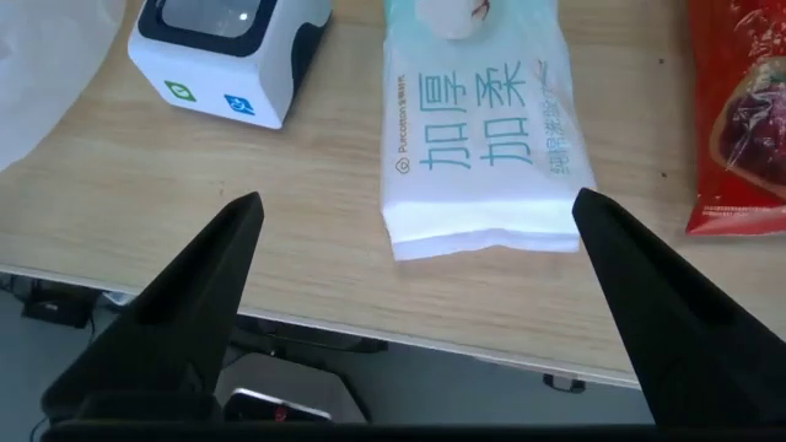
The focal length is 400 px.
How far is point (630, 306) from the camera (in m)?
0.094
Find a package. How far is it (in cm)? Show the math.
Position in the image: (486, 172)
Edge pixels: (383, 130), (580, 130)
Span in pixels = 580 − 383 = 197 px
True span ≈ 10.4 cm
Depth = focal length × true span ÷ span in pixels = 400 × 10.4 ÷ 197 = 21.1 cm
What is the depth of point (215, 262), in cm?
9.1
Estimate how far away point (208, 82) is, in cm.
25.0
